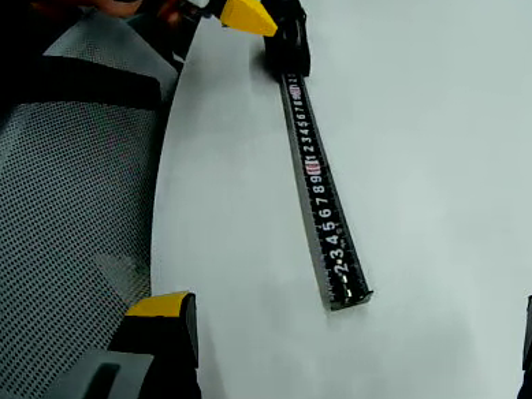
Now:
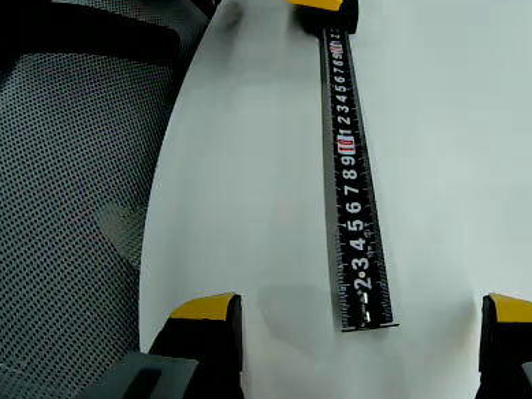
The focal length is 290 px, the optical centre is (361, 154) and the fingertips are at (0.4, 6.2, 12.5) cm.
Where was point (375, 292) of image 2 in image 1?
[351, 273]
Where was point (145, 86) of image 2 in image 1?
[134, 129]
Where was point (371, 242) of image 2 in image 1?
[342, 237]
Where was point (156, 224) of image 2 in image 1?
[157, 253]
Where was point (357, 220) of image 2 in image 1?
[330, 222]
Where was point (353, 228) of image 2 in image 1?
[327, 228]
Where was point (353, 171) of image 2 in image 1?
[321, 186]
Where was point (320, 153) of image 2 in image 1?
[292, 178]
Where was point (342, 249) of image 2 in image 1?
[321, 244]
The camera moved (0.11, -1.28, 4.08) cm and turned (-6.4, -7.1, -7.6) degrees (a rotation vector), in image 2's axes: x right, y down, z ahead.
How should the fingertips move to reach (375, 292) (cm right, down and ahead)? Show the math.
Same point in image 1: (351, 273)
Lens distortion: noticeable, but triangulation still works here
With the camera's turn undone = (351, 273) rotated by (6.4, 7.1, 7.6) degrees = (374, 237)
Parallax in y = 237 - 292 = -55 px
Pixels from centre = 237 - 154 = 83 px
Depth = (focal length · move down - pixels from centre · move ahead) / parallax = (290 · (-1.28) - 83 · 4.08) / (-55) = (-371.2 - 338.64) / (-55) = -709.84 / (-55) = 12.9 cm
Right of the camera ≈ 0.7 cm
Down from the camera ≈ 6.7 cm
Offset = (right, down, depth) - fingertips = (0.7, 6.7, 12.9) - (0.4, 6.2, 12.5) = (0.3, 0.5, 0.4) cm
Is that point where the fingertips would close? yes
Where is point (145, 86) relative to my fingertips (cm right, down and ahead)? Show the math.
Same point in image 1: (134, 129)
Lens distortion: too large to triangulate
Depth by eye ≈ 21.4 cm
Right of the camera ≈ -20.4 cm
Down from the camera ≈ -6.4 cm
Offset = (right, down, depth) - fingertips = (-20.4, -6.4, 21.4) - (0.4, 6.2, 12.5) = (-20.8, -12.6, 8.9) cm
Is that point where the fingertips would close? no
